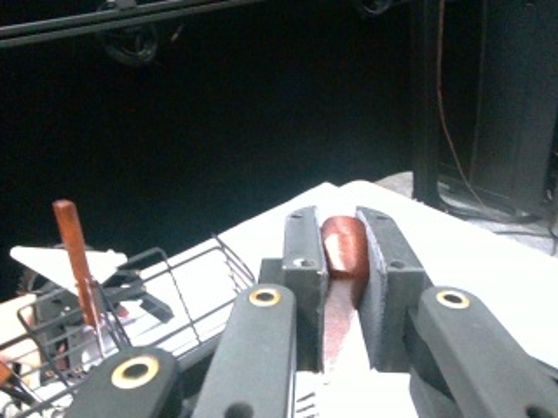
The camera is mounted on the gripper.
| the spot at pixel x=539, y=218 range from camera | 148.6 cm. |
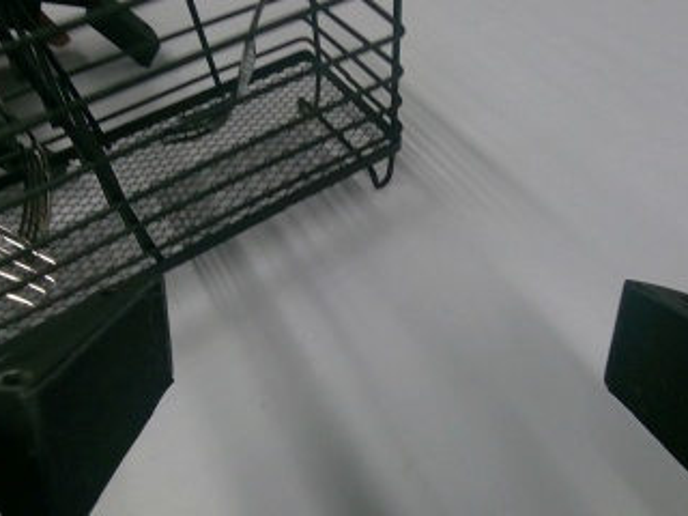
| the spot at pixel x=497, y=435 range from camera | 15.3 cm. |
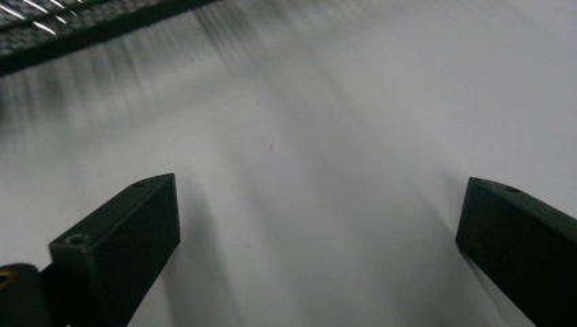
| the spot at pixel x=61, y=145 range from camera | 11.6 cm. |
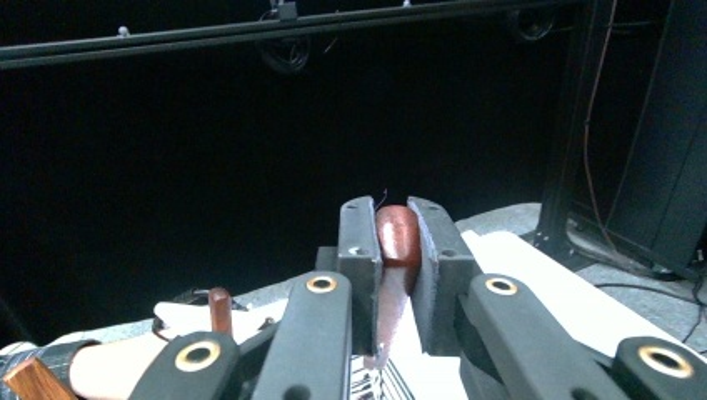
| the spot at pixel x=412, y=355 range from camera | 41.9 cm. |
